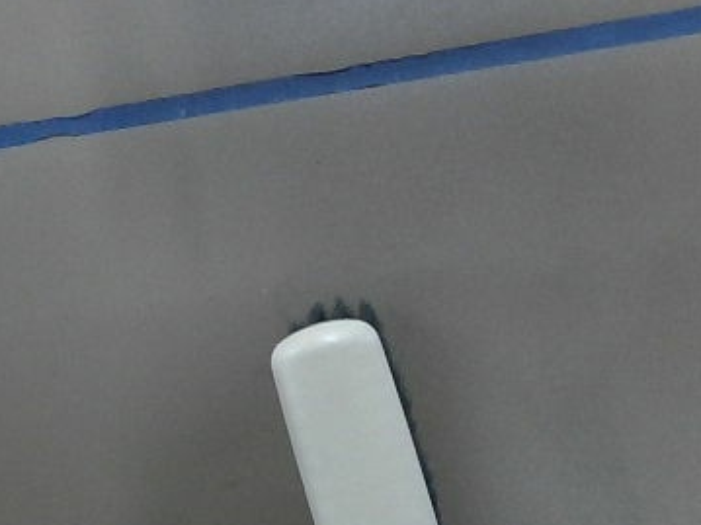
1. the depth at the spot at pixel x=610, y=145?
roughly 34.8 centimetres
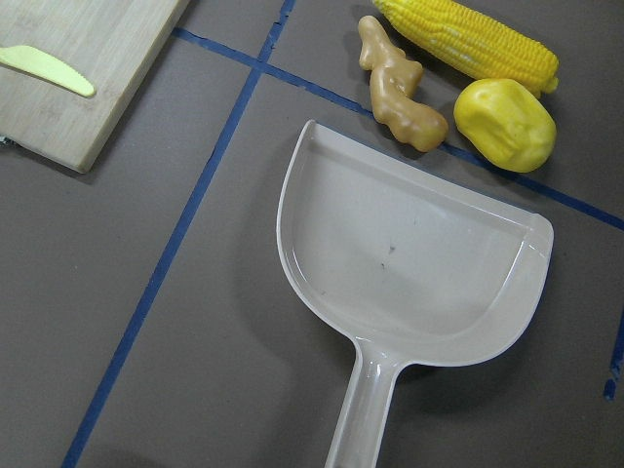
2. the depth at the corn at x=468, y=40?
roughly 39.8 centimetres
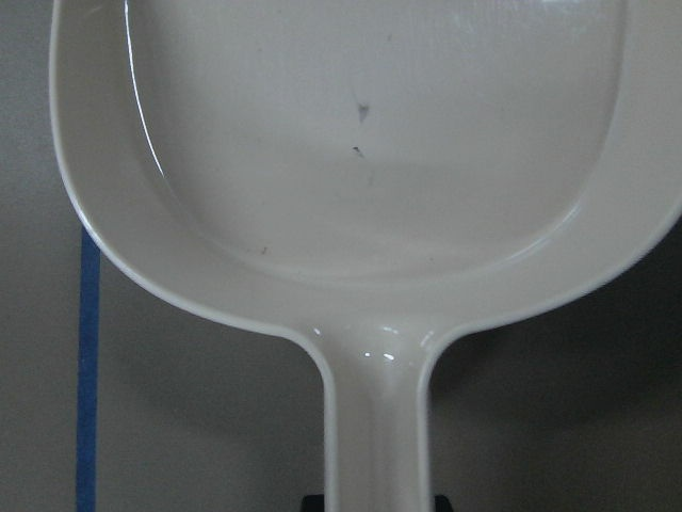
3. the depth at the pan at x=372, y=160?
roughly 20.3 centimetres
